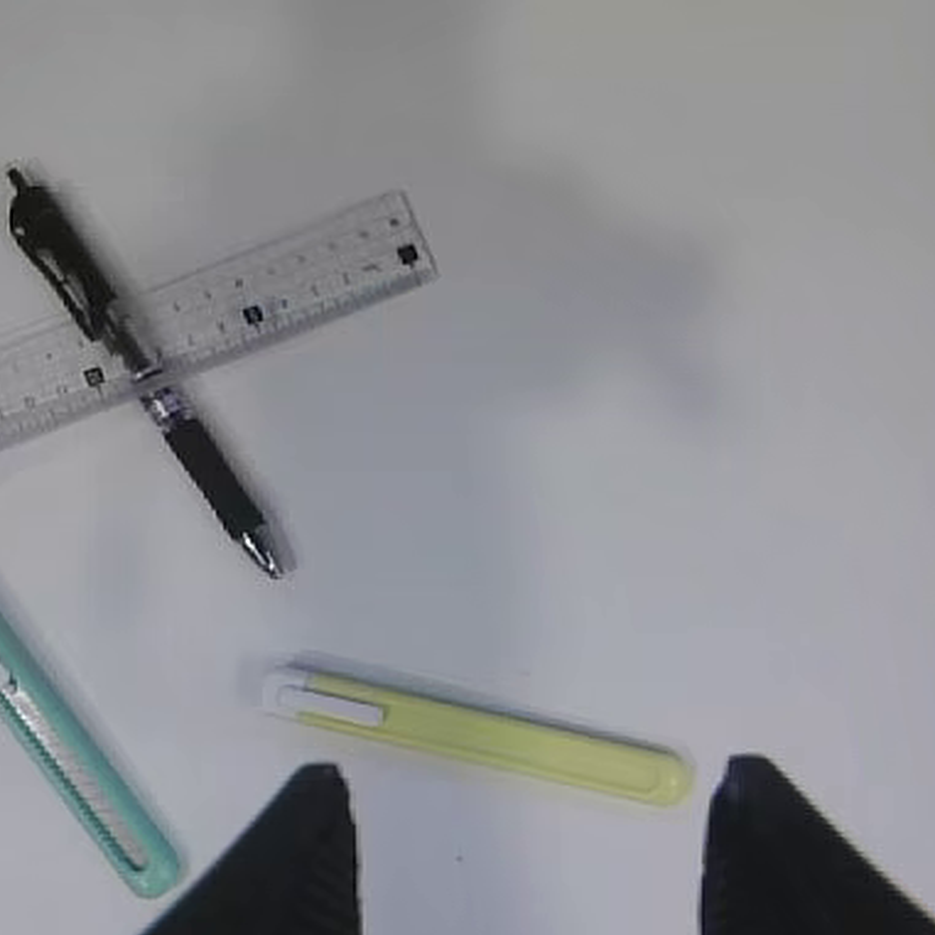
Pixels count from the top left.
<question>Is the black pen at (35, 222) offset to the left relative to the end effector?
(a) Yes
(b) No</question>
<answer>a</answer>
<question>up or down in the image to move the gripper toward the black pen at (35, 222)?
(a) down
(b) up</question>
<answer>b</answer>
